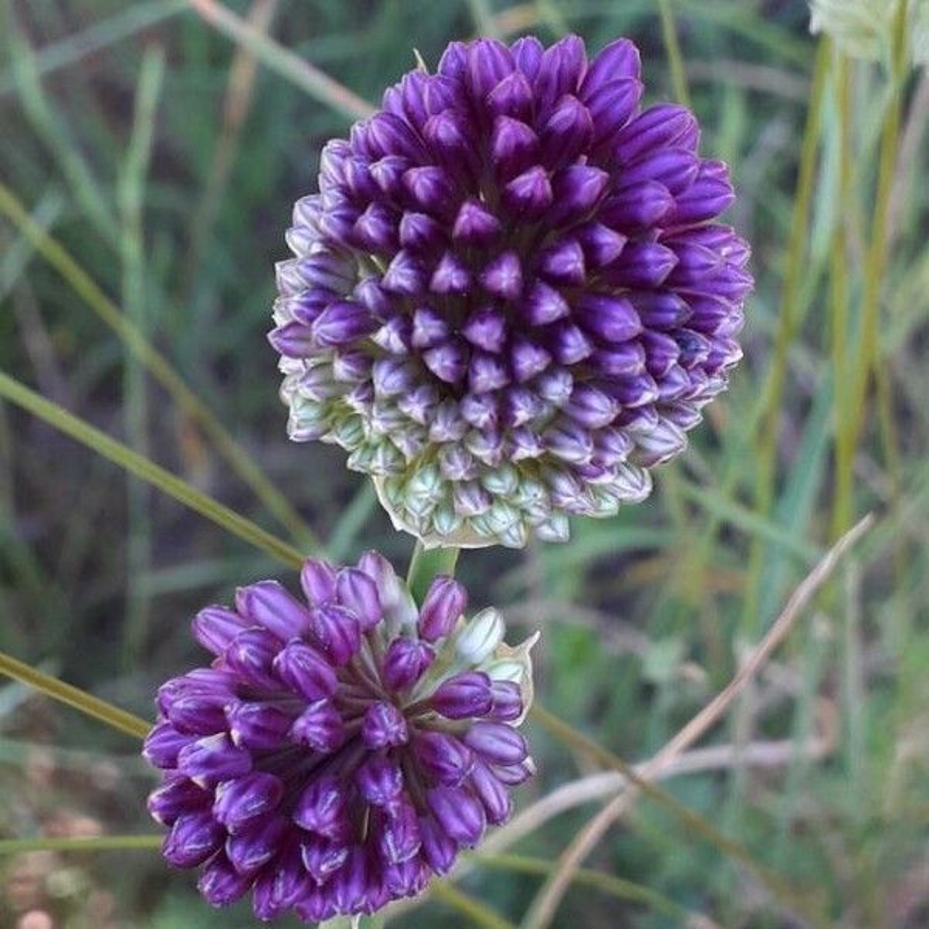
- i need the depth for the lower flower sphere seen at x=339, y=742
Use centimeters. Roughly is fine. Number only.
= 13
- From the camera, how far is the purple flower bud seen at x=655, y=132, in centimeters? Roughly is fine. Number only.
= 13
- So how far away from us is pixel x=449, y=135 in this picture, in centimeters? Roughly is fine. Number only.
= 13
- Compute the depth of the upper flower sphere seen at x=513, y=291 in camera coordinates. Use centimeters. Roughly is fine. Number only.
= 13
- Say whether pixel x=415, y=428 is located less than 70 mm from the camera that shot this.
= No.
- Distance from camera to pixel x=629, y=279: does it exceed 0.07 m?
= Yes.
